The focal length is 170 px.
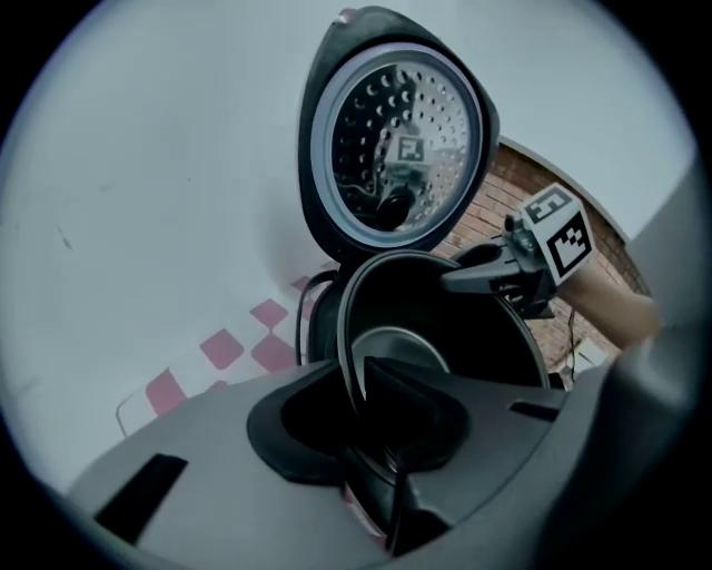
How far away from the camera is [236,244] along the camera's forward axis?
254 mm

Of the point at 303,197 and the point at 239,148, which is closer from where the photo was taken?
the point at 303,197

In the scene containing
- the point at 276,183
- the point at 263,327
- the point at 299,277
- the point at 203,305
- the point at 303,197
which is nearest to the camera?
the point at 303,197

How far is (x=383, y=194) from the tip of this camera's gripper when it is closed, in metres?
0.167

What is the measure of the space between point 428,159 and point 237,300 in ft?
1.304

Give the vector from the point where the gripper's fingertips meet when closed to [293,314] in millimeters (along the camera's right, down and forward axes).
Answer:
(-147, 26, 266)

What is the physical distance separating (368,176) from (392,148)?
3.8 centimetres

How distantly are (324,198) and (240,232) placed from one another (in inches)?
7.80

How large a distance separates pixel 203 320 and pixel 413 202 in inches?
15.44

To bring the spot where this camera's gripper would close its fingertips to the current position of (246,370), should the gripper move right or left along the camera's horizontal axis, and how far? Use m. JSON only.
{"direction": "left", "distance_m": 0.195}

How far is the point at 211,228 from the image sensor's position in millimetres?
202

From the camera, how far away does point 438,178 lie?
18.6 cm

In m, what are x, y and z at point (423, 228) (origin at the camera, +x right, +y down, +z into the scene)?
(0.106, -0.078, 0.234)

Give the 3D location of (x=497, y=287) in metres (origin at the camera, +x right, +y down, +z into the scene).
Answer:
(0.170, 0.008, 0.160)

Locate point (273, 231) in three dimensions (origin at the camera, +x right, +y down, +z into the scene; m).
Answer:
(-0.161, -0.101, 0.315)

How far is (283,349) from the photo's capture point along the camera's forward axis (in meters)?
0.301

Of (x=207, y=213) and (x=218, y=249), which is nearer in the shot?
(x=207, y=213)

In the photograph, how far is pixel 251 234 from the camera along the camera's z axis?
27.4cm

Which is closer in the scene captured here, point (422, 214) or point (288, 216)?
point (422, 214)

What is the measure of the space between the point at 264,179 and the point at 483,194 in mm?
896

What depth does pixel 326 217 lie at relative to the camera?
154 millimetres

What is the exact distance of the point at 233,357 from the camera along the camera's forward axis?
0.254 m

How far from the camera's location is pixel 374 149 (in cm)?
13.6

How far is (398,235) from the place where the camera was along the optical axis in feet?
0.737

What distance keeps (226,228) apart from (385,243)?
0.247 metres

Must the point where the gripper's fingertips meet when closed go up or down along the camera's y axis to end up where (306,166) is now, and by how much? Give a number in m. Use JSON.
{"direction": "up", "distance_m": 0.144}

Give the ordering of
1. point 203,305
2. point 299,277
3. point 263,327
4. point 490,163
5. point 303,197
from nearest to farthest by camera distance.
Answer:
1. point 303,197
2. point 490,163
3. point 203,305
4. point 263,327
5. point 299,277
